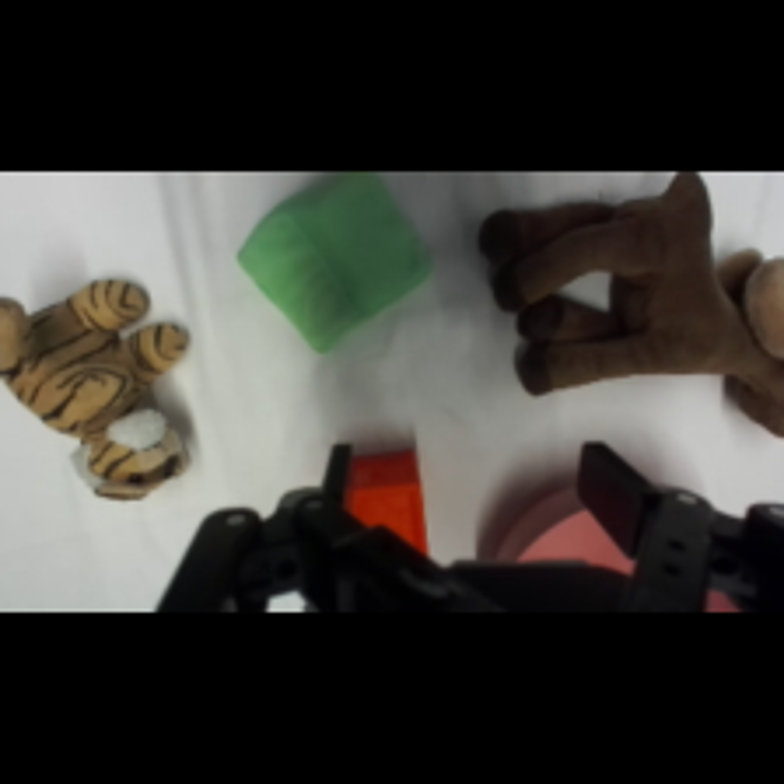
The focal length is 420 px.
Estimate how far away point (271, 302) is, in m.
0.282
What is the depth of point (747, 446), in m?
0.316
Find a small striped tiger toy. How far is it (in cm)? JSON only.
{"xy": [68, 362], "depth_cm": 24.5}
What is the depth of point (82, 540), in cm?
32.6
